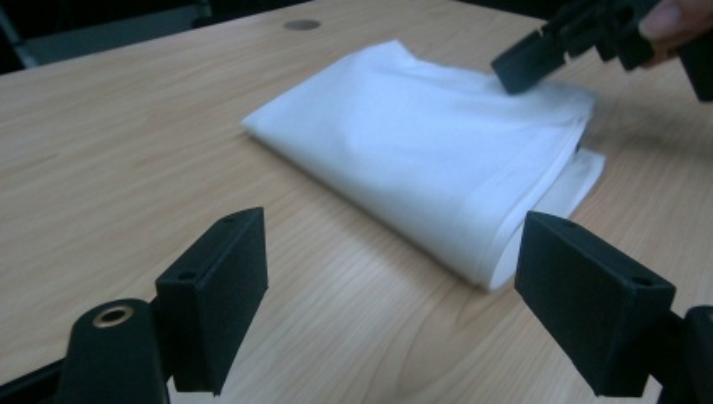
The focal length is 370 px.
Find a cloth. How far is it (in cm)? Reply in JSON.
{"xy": [421, 143], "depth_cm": 22.3}
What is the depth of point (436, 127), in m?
0.23
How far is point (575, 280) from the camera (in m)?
0.08
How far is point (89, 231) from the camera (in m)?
0.20
